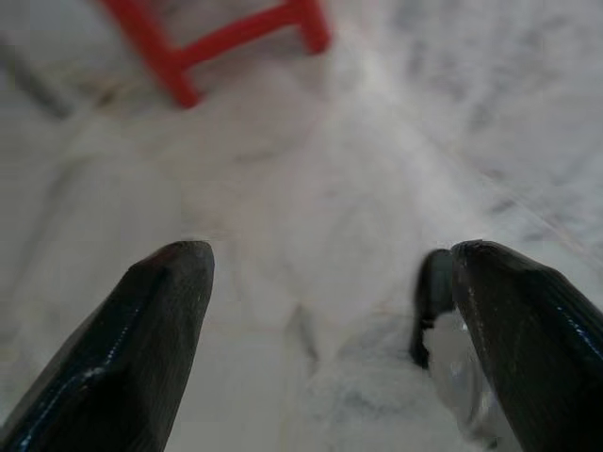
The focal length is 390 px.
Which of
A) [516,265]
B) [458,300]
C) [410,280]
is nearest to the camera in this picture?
[516,265]

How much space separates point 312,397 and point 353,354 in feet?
0.348

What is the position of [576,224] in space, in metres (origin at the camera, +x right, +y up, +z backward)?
(0.447, 0.006, -0.633)

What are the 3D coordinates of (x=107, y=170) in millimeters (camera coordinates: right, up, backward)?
(-437, 126, -847)

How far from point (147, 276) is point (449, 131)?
69.6 centimetres

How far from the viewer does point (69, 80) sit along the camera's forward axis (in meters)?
0.878

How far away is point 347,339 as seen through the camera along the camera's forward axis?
67.9 centimetres

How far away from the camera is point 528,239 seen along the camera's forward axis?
2.103ft

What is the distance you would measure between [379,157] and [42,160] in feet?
2.462

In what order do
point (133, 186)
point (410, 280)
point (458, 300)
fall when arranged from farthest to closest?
point (133, 186) > point (410, 280) > point (458, 300)

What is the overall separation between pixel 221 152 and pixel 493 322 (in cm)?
80.0

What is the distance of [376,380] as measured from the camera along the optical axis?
26.04 inches

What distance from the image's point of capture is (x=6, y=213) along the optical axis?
86.9cm

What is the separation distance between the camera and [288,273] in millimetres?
722

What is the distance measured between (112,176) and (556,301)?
91.7cm

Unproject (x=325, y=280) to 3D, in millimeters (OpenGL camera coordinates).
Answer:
(37, -96, -702)

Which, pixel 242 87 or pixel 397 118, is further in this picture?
pixel 242 87

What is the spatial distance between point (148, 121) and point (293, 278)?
0.481 meters

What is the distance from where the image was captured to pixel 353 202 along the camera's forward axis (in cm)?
71.9

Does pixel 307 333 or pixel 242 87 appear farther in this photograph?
pixel 242 87

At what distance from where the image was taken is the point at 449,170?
671 mm

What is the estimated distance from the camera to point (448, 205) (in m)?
0.665

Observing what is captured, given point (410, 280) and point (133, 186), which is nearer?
point (410, 280)
